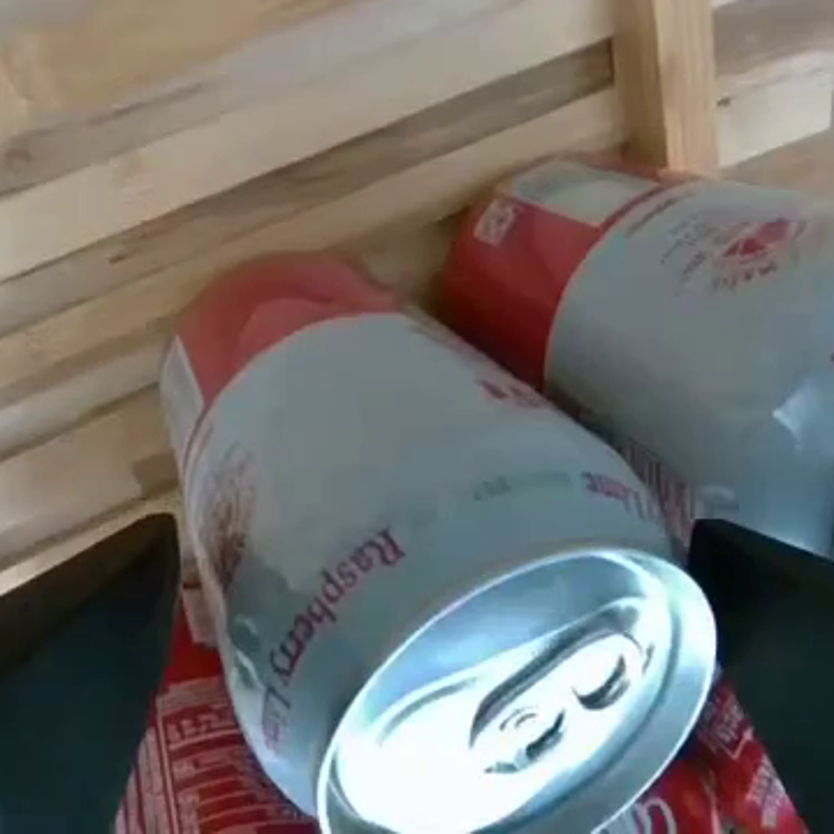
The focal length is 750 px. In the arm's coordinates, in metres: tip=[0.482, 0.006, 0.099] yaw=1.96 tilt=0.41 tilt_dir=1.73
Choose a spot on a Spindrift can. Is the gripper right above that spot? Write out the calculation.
Spindrift can: pixel (464, 622)
Going straight down, the gripper lands at: (455, 543)
Offset right in the picture ≈ -0.012 m
Offset up in the picture ≈ 0.010 m, ignoring height (the point only appears below the landing spot because of the viewpoint)
Picture right, in the arm's axes = (cos(yaw), sin(yaw)) = (cos(1.96), sin(1.96)) = (-0.379, 0.925)
Picture up, in the arm's axes = (-sin(yaw), cos(yaw)) = (-0.925, -0.379)
Move = offset right × picture right + offset up × picture up = -0.012 × (-0.379, 0.925) + 0.010 × (-0.925, -0.379) = (-0.005, -0.015) m
Goal = tip + move = (0.482, 0.006) + (-0.005, -0.015) = (0.477, -0.009) m
Distance to move = √((-0.005)² + (-0.015)²) = 0.016 m
Lined up (within 0.02 m)? 0.016 < 0.02, so yes
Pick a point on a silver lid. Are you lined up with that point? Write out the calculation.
Silver lid: pixel (520, 719)
Going straight down, the gripper lands at: (455, 543)
Offset right in the picture ≈ -0.003 m
Offset up in the picture ≈ -0.010 m
Picture right, in the arm's axes = (cos(yaw), sin(yaw)) = (cos(1.96), sin(1.96)) = (-0.379, 0.925)
Picture up, in the arm's axes = (-sin(yaw), cos(yaw)) = (-0.925, -0.379)
Move = offset right × picture right + offset up × picture up = -0.003 × (-0.379, 0.925) + (-0.010) × (-0.925, -0.379) = (0.010, 0.001) m
Goal = tip + move = (0.482, 0.006) + (0.010, 0.001) = (0.492, 0.007) m
Distance to move = √(0.010² + 0.001²) = 0.010 m
Lined up (within 0.02 m)? 0.010 < 0.02, so yes
